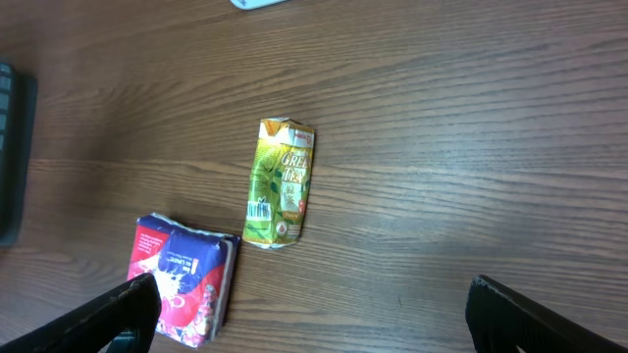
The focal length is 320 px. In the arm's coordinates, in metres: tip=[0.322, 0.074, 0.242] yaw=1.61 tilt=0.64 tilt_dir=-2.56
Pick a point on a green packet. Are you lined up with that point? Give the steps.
Green packet: pixel (282, 163)
Spot straight below the gripper: (400, 233)
Offset right in the image ≈ -0.113 m
Offset up in the image ≈ 0.072 m
Image right, in the arm's axes = (cos(yaw), sin(yaw)) = (cos(1.61), sin(1.61)) = (-0.039, 0.999)
Image up, in the arm's axes = (-sin(yaw), cos(yaw)) = (-0.999, -0.039)
Move = offset right · image right + offset up · image up = -0.113 · (-0.039, 0.999) + 0.072 · (-0.999, -0.039) = (-0.068, -0.116) m
Goal = tip + move = (0.322, 0.074) + (-0.068, -0.116) = (0.254, -0.042) m
Length of the move = √((-0.068)² + (-0.116)²) = 0.134 m
Lined up (within 0.02 m)? 0.134 ≥ 0.02, so no
